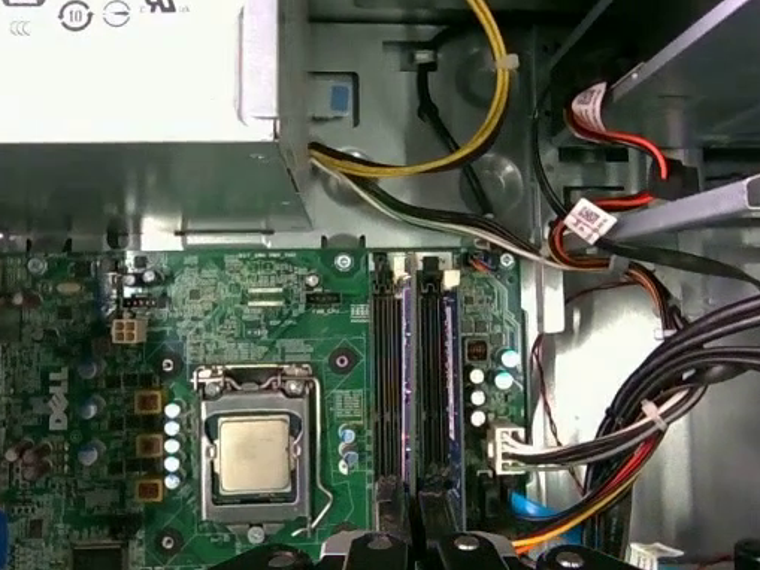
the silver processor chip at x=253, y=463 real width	3.1 cm
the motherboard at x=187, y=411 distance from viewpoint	25.3 cm
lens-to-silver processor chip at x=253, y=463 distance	24.9 cm
